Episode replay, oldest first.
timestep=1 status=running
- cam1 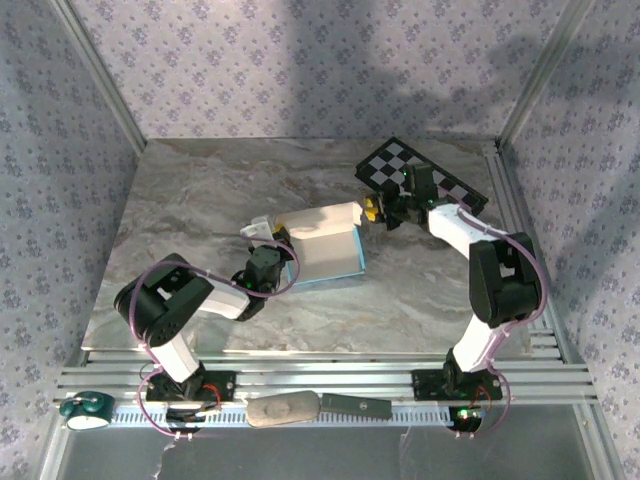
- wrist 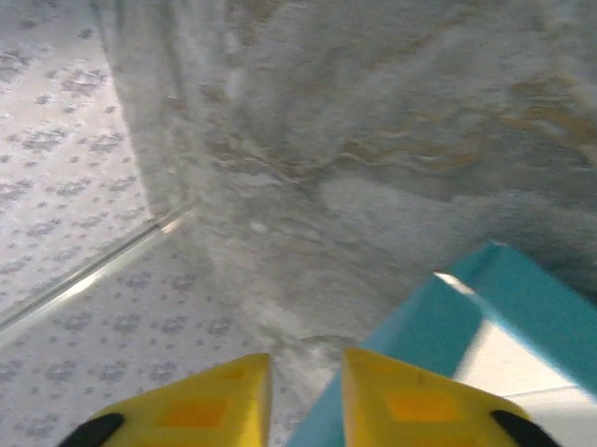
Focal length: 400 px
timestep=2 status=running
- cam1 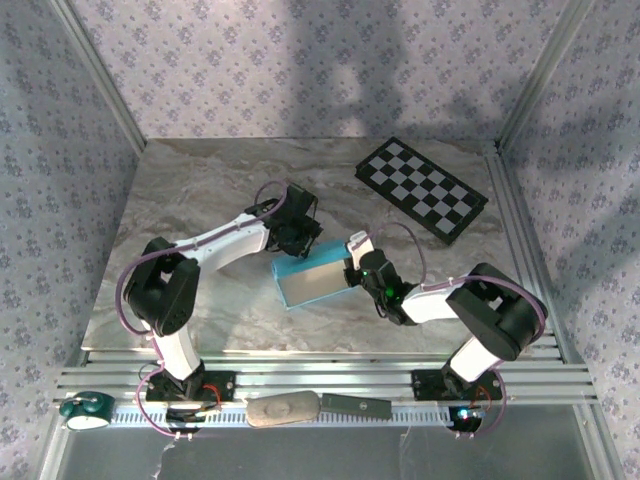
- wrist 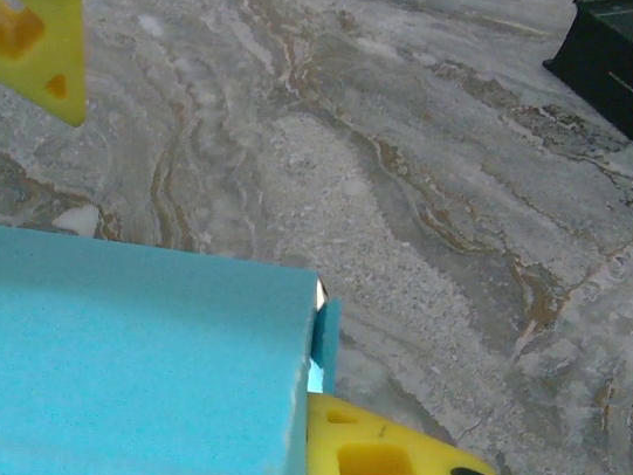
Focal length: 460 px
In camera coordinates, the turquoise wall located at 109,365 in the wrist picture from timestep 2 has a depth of 0.07 metres.
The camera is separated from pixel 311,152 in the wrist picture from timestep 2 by 0.24 metres.
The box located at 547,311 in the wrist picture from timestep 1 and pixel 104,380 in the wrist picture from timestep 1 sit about 0.78 metres from each other.
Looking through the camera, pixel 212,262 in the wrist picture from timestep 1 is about 0.64 metres away.
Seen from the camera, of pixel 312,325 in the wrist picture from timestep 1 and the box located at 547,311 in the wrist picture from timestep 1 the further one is pixel 312,325 in the wrist picture from timestep 1.
